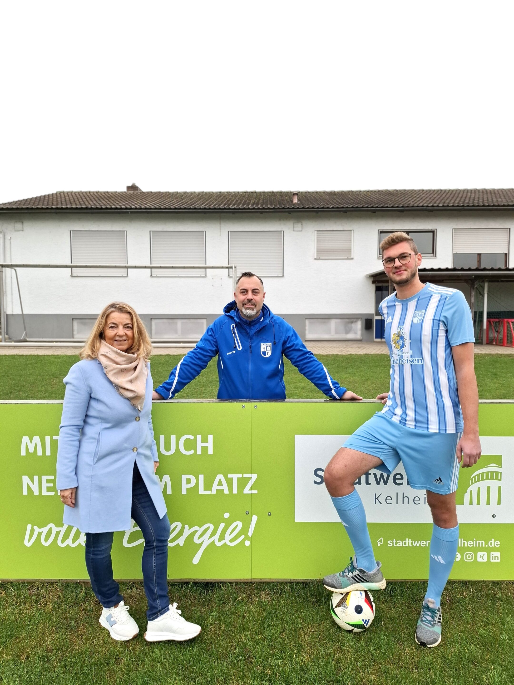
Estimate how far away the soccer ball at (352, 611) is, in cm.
216.8
